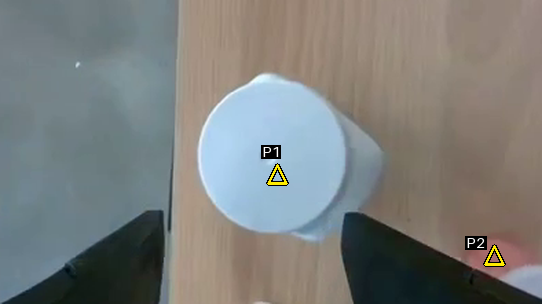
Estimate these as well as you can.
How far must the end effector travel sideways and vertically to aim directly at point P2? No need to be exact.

9 cm right / 3 cm down

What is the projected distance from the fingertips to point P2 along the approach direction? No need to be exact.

4 cm

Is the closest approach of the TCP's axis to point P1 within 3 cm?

yes

